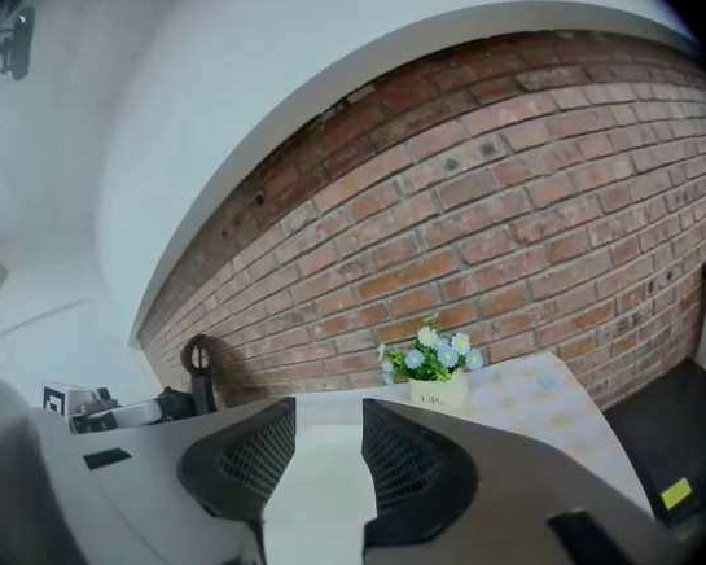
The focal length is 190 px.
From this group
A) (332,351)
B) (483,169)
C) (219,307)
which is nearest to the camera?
(483,169)

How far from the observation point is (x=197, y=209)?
0.445 metres

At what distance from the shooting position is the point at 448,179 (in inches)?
14.22

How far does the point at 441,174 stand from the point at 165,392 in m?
1.704

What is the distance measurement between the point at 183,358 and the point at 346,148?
900mm

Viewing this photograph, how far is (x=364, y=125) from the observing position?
15.06 inches

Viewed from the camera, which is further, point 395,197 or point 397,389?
point 397,389

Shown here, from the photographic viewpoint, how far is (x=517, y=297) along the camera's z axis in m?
0.356

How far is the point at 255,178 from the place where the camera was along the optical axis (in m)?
0.494

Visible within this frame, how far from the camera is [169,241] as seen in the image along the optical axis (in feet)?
1.584

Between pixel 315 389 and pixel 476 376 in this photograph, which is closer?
pixel 476 376

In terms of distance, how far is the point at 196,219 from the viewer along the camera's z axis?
484 millimetres

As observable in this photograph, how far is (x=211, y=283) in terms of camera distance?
0.656 meters

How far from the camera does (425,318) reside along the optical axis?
0.431 metres

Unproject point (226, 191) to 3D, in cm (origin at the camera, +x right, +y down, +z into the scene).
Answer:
(-34.1, -25.9, 45.4)

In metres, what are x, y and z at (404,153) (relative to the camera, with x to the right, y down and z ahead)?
(0.111, -0.271, 0.376)

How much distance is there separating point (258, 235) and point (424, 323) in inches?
20.05

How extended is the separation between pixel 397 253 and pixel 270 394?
72.1cm

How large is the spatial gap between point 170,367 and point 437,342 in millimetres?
1877

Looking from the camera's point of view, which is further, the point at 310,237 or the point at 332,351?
the point at 332,351

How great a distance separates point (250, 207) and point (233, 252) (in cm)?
16.3

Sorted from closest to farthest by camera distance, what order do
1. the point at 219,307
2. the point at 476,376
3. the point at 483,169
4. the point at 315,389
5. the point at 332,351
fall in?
the point at 483,169 < the point at 476,376 < the point at 332,351 < the point at 315,389 < the point at 219,307

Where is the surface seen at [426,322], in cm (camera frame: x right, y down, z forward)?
(17.0, 8.8, 43.1)
